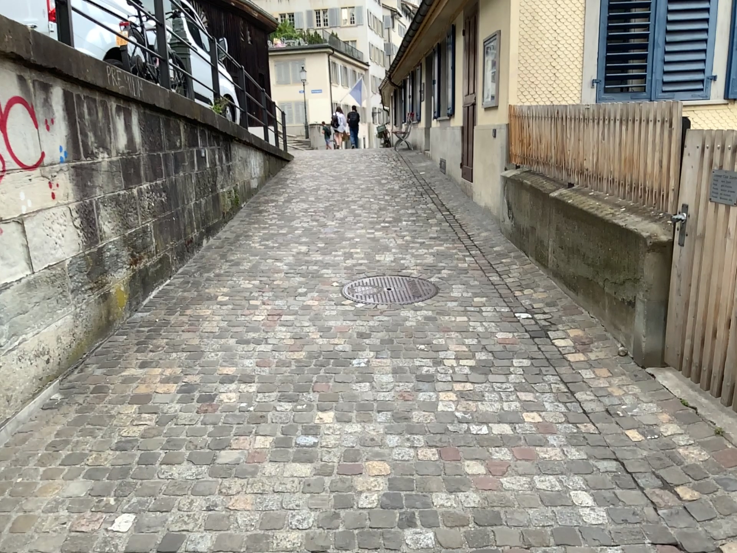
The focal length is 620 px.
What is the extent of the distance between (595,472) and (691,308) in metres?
1.06

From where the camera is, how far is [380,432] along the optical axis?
2.69 meters

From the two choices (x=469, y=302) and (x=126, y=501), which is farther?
(x=469, y=302)

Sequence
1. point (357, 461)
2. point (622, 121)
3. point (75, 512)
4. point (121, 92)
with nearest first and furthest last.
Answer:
point (75, 512)
point (357, 461)
point (622, 121)
point (121, 92)

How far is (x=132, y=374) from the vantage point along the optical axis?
3.27 metres

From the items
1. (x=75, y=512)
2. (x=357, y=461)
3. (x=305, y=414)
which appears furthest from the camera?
(x=305, y=414)

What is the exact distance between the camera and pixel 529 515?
7.05ft

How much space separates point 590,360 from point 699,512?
4.08 ft

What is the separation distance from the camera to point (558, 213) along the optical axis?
14.4 ft

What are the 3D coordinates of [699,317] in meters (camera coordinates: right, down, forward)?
(1.57, 0.19, 2.88)

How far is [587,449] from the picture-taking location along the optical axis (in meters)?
2.53

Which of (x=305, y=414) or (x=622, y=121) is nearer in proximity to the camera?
(x=305, y=414)

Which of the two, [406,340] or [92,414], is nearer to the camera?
[92,414]

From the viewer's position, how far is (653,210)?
10.7ft

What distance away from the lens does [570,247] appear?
166 inches

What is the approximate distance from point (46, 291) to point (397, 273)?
269 centimetres

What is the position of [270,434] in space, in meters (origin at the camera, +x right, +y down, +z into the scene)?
(-0.40, 0.69, 2.67)

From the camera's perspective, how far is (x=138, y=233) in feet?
14.2

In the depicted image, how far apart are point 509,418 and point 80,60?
2.94 m

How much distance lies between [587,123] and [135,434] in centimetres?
326

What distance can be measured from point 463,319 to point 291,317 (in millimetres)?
1126

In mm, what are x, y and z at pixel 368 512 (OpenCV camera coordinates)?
(22, 830, 2172)

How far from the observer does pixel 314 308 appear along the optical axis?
4.22 metres
